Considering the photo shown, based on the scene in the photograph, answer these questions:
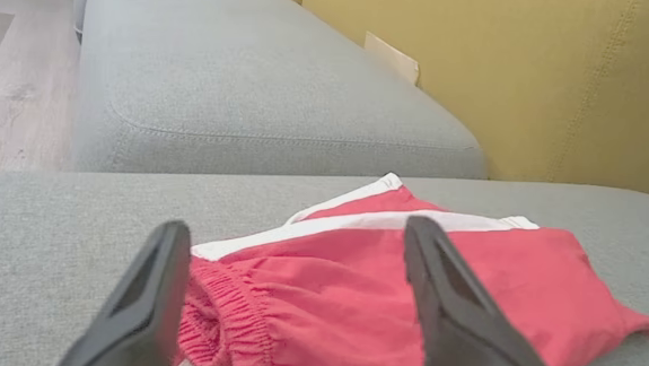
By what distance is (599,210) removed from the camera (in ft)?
1.896

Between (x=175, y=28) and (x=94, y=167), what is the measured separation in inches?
14.60

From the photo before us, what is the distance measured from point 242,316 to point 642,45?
702mm

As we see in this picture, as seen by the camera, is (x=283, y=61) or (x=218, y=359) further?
(x=283, y=61)

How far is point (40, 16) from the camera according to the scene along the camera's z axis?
7.067 ft

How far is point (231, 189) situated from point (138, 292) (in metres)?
0.360

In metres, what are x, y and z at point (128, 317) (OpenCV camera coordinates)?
(-0.028, 0.019, 0.077)

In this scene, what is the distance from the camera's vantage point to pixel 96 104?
697 millimetres

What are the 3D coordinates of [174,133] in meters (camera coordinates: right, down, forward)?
(-0.174, -0.057, 0.631)

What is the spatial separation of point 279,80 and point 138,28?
30.2 centimetres

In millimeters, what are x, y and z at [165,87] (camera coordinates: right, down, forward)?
(-203, -122, 693)

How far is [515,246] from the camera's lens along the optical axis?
398 mm

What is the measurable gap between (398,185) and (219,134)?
26.0 cm

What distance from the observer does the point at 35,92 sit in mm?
1470

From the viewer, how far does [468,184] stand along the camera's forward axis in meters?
0.574

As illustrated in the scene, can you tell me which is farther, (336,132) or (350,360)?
(336,132)

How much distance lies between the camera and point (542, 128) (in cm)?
80.5

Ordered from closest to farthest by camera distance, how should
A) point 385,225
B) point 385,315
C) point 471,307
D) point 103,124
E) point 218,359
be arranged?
1. point 471,307
2. point 218,359
3. point 385,315
4. point 385,225
5. point 103,124

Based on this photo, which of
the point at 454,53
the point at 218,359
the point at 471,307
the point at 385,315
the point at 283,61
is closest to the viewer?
the point at 471,307

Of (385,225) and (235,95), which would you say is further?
(235,95)

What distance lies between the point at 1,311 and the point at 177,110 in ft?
1.379

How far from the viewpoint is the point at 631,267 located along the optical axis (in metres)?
0.463

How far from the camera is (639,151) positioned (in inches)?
31.97
